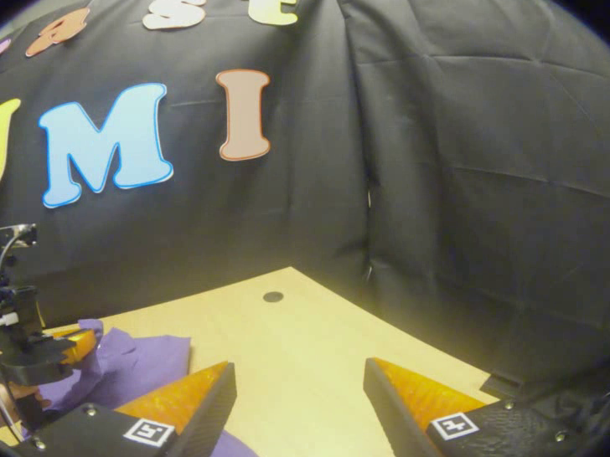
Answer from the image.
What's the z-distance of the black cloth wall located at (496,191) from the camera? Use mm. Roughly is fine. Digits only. 493
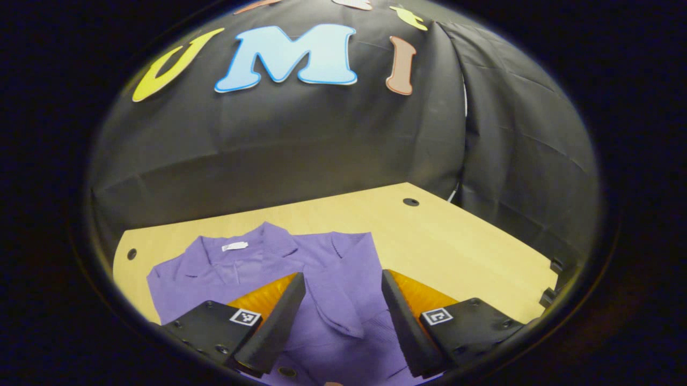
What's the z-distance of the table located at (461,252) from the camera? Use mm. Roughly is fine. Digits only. 291
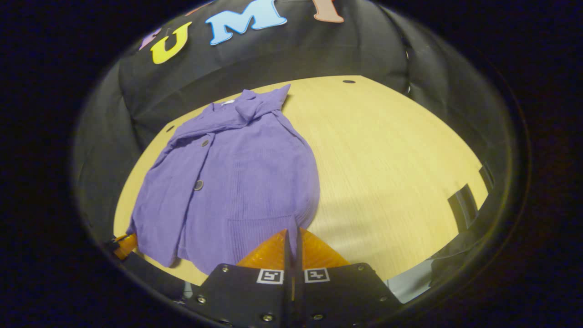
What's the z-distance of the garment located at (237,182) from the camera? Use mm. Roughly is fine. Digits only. 197
